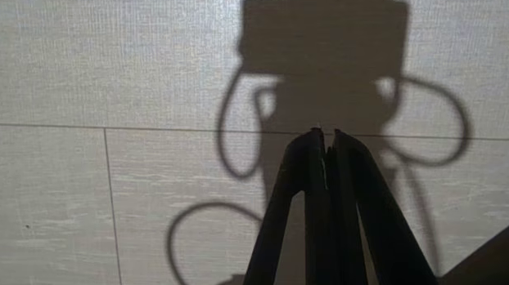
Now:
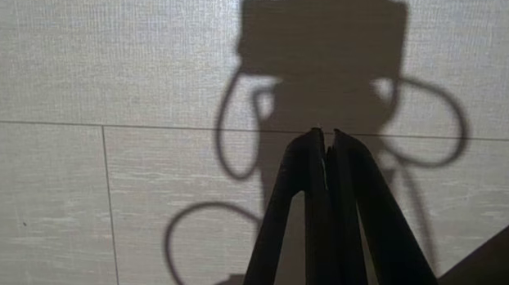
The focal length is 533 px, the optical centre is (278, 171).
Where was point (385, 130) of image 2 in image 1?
[387, 130]
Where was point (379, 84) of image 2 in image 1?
[381, 84]
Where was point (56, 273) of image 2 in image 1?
[59, 275]
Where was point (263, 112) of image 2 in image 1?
[264, 112]
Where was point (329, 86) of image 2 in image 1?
[330, 86]
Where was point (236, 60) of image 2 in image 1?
[238, 60]
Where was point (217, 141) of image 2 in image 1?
[218, 143]
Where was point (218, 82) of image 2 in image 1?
[219, 83]
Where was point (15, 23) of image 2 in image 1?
[16, 26]
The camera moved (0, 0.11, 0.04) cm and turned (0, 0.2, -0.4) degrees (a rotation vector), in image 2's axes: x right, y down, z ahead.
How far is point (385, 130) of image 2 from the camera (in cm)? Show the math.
Match in image 1: (387, 130)
Lens distortion: small
Corrected for the turn = (387, 130) rotated by (0, -0.2, 0.4) degrees = (385, 131)
Shift in y = 131 − 130 = 1 px, too small to triangulate
Estimated depth ≈ 44.6 cm
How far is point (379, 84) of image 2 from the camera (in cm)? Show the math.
Match in image 1: (381, 84)
Lens distortion: small
Corrected for the turn = (381, 84) rotated by (0, -0.2, 0.4) degrees = (380, 85)
Shift in x = 380 − 379 = 1 px, too small to triangulate
Estimated depth ≈ 43.1 cm
